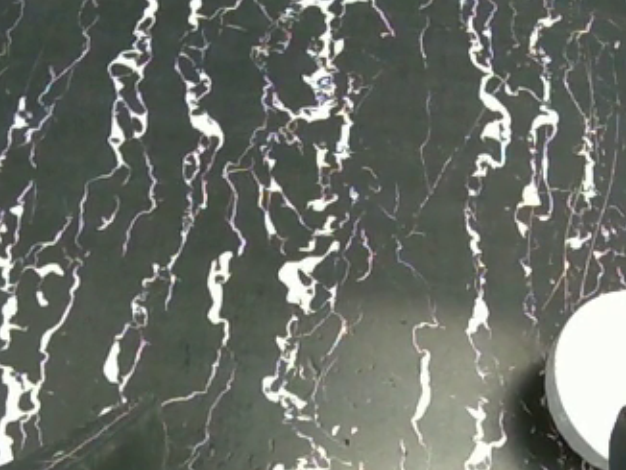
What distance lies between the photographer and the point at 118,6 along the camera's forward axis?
0.613 meters

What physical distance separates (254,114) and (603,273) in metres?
0.281

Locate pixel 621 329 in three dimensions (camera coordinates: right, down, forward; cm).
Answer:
(18.8, 5.7, 43.9)

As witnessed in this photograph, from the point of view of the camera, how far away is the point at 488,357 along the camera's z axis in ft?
1.619

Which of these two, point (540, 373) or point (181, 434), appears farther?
point (540, 373)

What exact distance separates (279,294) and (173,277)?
0.230 ft

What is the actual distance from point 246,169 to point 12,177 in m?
0.156

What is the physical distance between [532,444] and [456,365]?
72 millimetres

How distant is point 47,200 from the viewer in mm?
530

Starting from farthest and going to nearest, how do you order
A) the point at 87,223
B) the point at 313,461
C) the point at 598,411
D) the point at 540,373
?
1. the point at 87,223
2. the point at 540,373
3. the point at 313,461
4. the point at 598,411

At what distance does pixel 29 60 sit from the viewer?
1.914 ft

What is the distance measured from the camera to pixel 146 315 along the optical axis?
495mm

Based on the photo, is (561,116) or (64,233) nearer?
(64,233)

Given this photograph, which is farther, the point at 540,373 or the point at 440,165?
the point at 440,165

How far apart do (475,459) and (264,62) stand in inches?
13.19

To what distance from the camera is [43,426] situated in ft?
1.503

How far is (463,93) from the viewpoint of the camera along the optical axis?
1.959ft

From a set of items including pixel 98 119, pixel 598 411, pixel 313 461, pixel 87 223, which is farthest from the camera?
pixel 98 119

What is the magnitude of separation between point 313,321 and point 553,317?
0.168 meters

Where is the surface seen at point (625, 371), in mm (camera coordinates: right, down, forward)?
(187, 81, 428)

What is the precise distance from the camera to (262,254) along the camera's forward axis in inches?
20.50

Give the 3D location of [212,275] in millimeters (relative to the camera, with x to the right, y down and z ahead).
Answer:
(-66, 28, 511)

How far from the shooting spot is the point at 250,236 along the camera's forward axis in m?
0.526
